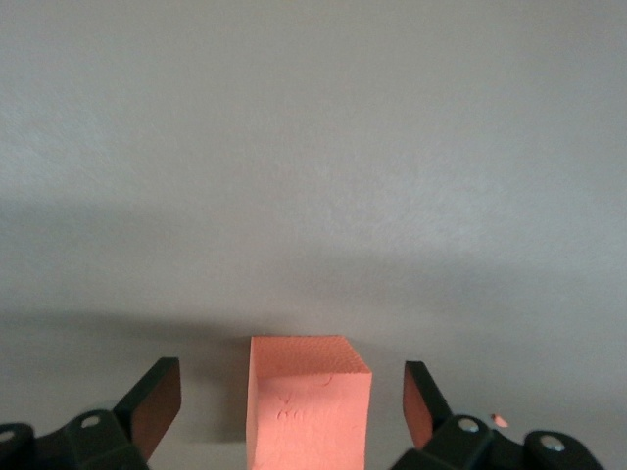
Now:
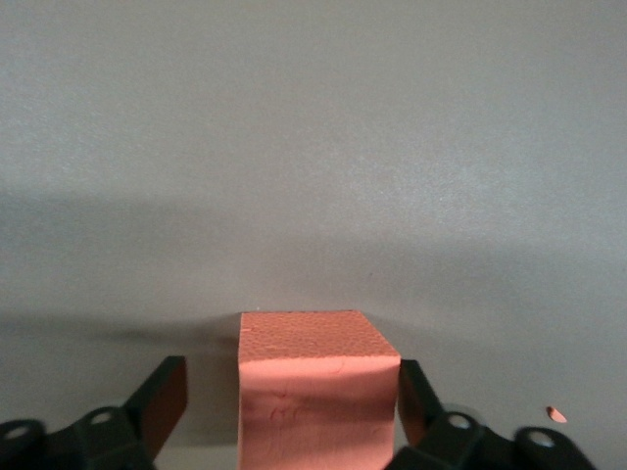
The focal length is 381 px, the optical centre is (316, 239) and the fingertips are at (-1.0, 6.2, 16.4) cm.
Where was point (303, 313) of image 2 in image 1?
[299, 337]
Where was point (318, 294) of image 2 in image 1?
[308, 317]
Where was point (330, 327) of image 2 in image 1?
[321, 349]
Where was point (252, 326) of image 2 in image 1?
[260, 347]
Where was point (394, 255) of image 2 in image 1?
[379, 273]
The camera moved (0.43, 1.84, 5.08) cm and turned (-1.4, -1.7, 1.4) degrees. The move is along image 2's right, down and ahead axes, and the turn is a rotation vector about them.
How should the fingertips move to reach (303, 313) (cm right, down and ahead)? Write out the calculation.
Same point in image 1: (299, 337)
Lens distortion: small
Without the rotation = (299, 337) rotated by (1.4, 1.7, -1.4) degrees = (313, 327)
Shift in y = 327 − 313 = 14 px
Pixels from centre = 327 − 239 = 88 px
Depth = (focal length × move down − pixels from centre × move ahead) / shift = (381 × 1.84 − 88 × 5.08) / 14 = (701.04 − 447.04) / 14 = 254 / 14 = 18.1 cm
Right of the camera = (x − centre x) × depth / focal length = (303 − 316) × 18.1 / 381 = -0.6 cm
Down from the camera = (y − centre y) × depth / focal length = (313 − 239) × 18.1 / 381 = 3.5 cm
Offset = (right, down, depth) − fingertips = (-0.6, 3.5, 18.1) − (-1.0, 6.2, 16.4) = (0.4, -2.7, 1.7) cm
Between the fingers? no
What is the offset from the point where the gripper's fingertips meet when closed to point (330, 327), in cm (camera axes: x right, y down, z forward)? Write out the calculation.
Same point in image 1: (321, 349)
Lens distortion: small
Without the rotation = (321, 349) rotated by (1.4, 1.7, -1.4) degrees = (335, 339)
Shift in y = 339 − 327 = 12 px
Pixels from centre = 339 − 239 = 100 px
Depth = (focal length × move down − pixels from centre × move ahead) / shift = (381 × 1.84 − 100 × 5.08) / 12 = (701.04 − 508) / 12 = 193.04 / 12 = 16.1 cm
Right of the camera = (x − centre x) × depth / focal length = (330 − 316) × 16.1 / 381 = 0.6 cm
Down from the camera = (y − centre y) × depth / focal length = (327 − 239) × 16.1 / 381 = 3.7 cm
Offset = (right, down, depth) − fingertips = (0.6, 3.7, 16.1) − (-1.0, 6.2, 16.4) = (1.6, -2.5, -0.3) cm
Between the fingers? no
